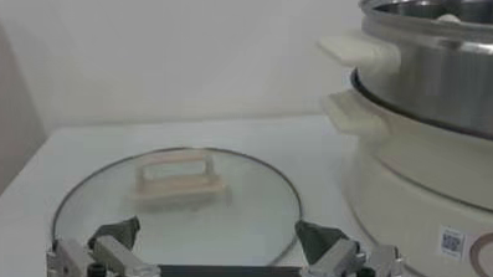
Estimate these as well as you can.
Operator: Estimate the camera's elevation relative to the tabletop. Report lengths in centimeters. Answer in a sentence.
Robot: The camera is at 27.5 centimetres.
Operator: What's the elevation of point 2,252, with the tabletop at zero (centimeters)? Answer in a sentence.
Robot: Its height is 0.0 centimetres.
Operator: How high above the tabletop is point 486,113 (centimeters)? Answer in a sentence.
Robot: It's 16.4 centimetres up.
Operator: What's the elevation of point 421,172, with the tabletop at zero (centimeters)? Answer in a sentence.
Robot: It's 10.1 centimetres up.
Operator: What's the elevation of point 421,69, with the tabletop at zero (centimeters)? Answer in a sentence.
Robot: Its height is 18.3 centimetres.
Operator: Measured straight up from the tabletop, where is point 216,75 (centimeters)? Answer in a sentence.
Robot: It's 7.3 centimetres up.
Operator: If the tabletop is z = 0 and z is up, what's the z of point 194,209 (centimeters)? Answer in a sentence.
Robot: It's 0.0 centimetres up.
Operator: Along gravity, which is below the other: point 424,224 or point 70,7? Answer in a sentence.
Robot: It's point 424,224.
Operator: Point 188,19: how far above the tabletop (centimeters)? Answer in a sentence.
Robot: It's 16.6 centimetres up.
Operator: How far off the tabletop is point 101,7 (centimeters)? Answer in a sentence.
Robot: Its height is 19.2 centimetres.
